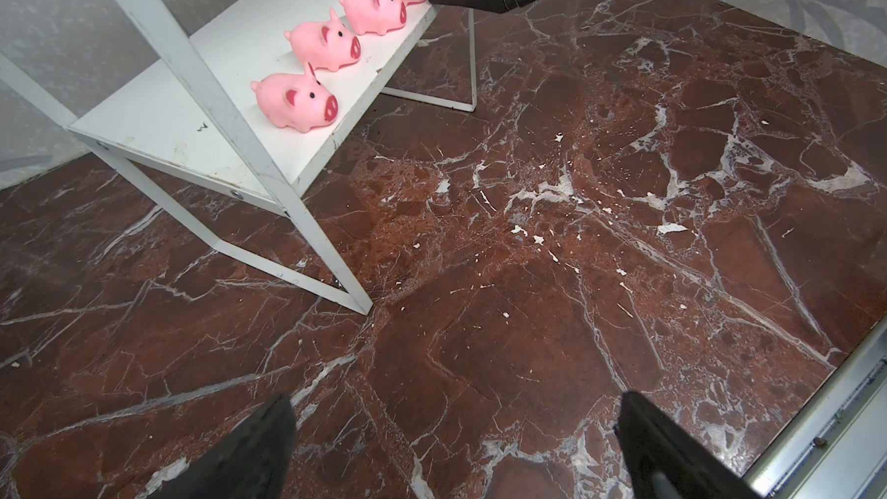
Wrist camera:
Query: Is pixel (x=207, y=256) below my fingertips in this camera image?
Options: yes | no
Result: no
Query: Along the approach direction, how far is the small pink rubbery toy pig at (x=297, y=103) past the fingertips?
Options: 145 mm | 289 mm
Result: 145 mm
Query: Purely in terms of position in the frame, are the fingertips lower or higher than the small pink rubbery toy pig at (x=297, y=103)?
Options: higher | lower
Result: lower
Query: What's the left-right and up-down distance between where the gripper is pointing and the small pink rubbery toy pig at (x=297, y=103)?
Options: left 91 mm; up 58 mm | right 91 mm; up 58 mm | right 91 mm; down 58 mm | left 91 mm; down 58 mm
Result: left 91 mm; up 58 mm
